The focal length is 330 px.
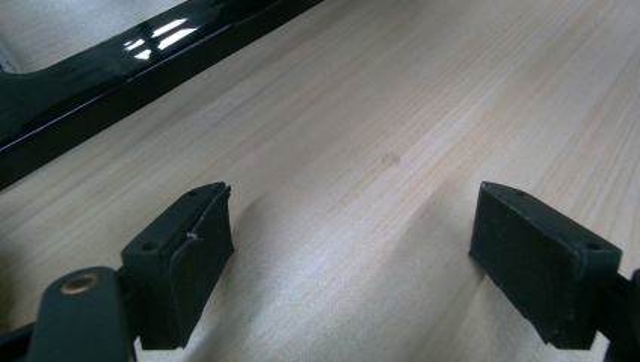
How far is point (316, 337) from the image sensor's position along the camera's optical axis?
0.303 ft

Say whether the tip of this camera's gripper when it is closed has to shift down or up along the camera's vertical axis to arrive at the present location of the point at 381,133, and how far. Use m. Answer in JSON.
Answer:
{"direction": "up", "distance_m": 0.026}

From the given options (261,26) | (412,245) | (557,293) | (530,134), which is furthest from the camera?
(261,26)

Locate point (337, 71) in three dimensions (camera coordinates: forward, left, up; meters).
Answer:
(0.142, -0.007, 0.048)

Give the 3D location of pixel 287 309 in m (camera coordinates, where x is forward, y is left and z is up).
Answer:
(0.096, 0.010, -0.038)

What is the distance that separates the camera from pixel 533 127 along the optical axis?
0.128m

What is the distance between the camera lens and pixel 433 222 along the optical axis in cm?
10.9

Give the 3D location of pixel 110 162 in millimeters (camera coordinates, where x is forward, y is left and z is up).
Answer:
(119, 76, 7)

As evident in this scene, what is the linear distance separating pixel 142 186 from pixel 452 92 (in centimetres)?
12.6

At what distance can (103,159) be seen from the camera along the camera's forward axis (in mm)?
119

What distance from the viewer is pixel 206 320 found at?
0.309 ft

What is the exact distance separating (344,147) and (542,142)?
0.249ft

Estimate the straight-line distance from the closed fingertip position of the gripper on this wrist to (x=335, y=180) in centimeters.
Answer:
0.9

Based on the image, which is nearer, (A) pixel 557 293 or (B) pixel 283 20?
(A) pixel 557 293

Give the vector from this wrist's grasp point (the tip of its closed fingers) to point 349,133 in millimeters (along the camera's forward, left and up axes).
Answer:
(13, -2, 26)

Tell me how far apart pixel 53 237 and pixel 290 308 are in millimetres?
80

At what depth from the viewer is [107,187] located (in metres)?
0.114

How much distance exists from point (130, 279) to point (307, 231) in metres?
0.056

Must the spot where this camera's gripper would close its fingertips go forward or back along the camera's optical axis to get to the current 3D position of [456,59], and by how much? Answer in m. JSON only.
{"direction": "forward", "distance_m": 0.032}

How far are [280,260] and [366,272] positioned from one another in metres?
0.027

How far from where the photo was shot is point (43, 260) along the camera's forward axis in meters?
0.102

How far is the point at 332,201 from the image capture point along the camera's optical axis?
0.369 feet

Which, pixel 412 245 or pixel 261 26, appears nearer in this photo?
pixel 412 245

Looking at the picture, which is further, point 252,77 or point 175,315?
point 252,77

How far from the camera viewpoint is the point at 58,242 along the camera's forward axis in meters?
0.104

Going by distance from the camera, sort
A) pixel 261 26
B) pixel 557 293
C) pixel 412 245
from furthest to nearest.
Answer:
pixel 261 26
pixel 412 245
pixel 557 293

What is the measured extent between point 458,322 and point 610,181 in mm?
79
